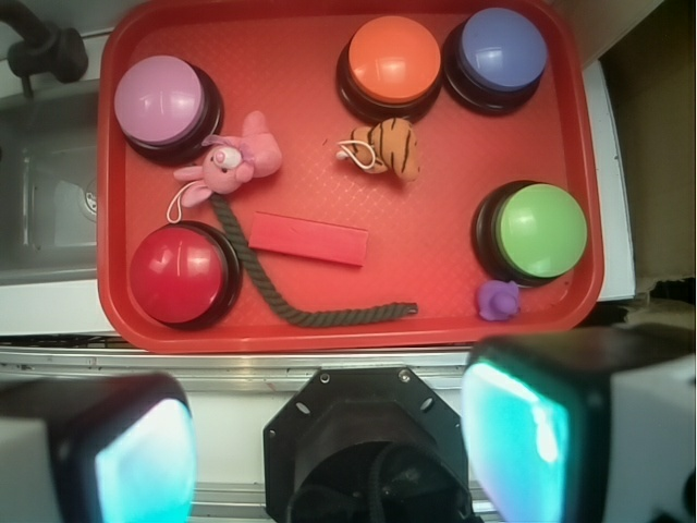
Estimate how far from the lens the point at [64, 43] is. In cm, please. 27.0 centimetres
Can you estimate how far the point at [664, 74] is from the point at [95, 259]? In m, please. 0.497 metres
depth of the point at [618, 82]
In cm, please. 29.8 centimetres
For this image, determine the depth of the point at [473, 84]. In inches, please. 10.9 inches
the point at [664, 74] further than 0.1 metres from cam Yes
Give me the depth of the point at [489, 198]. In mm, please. 282 millimetres
